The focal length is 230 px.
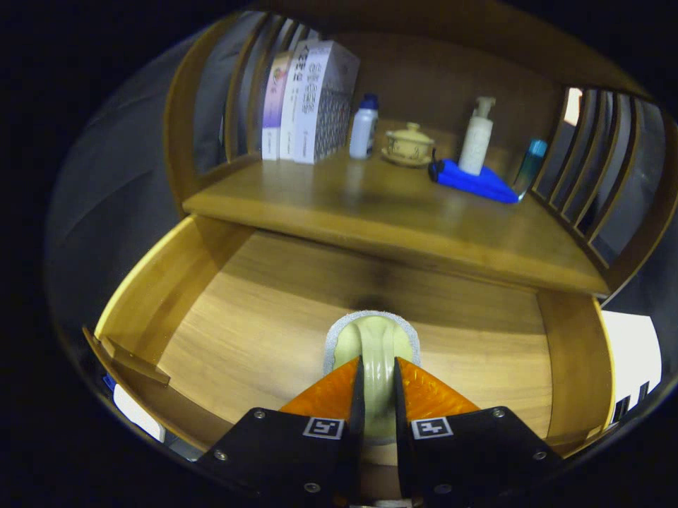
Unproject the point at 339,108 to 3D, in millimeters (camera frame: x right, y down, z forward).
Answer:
(-13, -291, 326)

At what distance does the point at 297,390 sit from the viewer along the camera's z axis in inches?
7.58

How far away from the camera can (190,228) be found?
227 mm

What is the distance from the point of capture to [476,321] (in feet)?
0.824

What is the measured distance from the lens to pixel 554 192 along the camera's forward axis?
0.274m

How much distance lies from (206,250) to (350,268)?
0.199 metres

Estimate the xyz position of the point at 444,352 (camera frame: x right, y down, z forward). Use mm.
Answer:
(117, 131, 223)

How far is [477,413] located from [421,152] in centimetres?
37.8

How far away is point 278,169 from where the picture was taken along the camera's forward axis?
0.999ft

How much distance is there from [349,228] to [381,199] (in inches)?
2.99

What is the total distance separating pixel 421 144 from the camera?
1.008ft

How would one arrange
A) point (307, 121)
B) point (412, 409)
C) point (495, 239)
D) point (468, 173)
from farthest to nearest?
point (468, 173), point (307, 121), point (495, 239), point (412, 409)

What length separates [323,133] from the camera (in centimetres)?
31.5

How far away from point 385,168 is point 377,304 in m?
0.232

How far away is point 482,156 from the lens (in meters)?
0.311

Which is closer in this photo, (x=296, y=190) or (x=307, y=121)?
(x=296, y=190)

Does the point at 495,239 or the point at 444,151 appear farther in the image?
the point at 444,151
